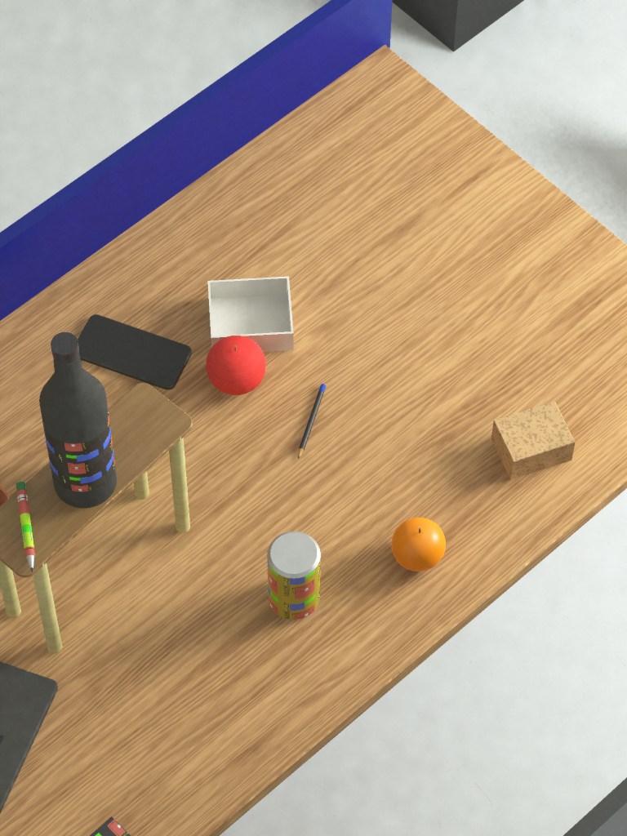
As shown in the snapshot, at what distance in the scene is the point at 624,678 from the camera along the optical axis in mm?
3883

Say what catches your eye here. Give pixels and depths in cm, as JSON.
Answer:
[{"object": "tray", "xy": [252, 311], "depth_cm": 329.4}, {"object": "bottle", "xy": [77, 429], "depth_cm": 270.8}]

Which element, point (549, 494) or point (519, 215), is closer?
point (549, 494)

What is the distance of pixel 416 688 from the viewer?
3872mm

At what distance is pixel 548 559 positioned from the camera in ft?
13.109

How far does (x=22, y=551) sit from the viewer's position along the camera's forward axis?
111.49 inches

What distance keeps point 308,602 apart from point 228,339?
0.394 m

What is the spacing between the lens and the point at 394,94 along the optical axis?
3498 millimetres

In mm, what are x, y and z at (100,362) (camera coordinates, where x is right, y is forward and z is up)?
(-289, 3244, 76)

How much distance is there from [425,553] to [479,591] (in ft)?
0.304

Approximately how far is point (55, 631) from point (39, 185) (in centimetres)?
158.6

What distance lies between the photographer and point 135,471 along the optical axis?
9.480ft

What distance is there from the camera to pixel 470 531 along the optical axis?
3120mm

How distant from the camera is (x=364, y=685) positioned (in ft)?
9.858

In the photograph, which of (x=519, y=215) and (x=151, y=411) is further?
(x=519, y=215)

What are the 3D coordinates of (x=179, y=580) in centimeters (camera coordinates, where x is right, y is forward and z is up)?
(-17.2, 308.0, -20.9)

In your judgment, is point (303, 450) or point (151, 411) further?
point (303, 450)

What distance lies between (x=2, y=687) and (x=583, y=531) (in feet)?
4.407
